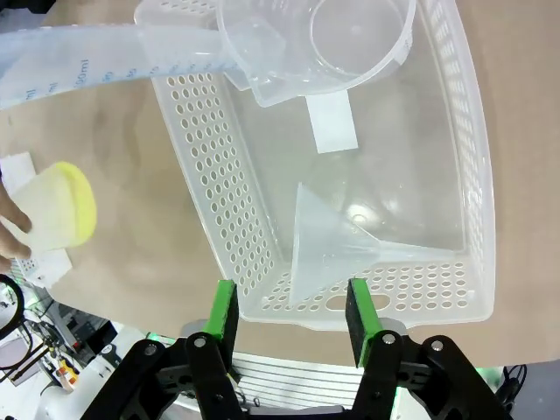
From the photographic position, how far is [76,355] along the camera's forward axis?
167.5 centimetres

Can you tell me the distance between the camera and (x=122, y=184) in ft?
1.308

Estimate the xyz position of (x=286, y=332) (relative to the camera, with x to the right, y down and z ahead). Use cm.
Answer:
(0.6, 14.8, 37.8)

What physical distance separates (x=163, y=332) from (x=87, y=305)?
275mm

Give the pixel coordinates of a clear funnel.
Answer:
(329, 250)

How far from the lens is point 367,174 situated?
0.266 meters

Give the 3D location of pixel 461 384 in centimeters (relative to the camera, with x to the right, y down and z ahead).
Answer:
(5.3, 5.0, 7.3)

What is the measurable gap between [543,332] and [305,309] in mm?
267

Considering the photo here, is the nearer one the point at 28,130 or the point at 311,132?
the point at 311,132

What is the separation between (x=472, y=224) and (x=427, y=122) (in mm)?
90

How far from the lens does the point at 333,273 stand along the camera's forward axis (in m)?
0.299

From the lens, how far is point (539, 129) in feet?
0.614

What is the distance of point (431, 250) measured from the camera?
26.6 centimetres

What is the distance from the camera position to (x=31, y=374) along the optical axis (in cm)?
259.1

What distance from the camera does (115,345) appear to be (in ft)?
2.492

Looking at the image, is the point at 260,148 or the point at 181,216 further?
the point at 181,216

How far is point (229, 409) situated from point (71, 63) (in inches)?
5.80

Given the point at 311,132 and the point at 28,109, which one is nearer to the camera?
the point at 311,132
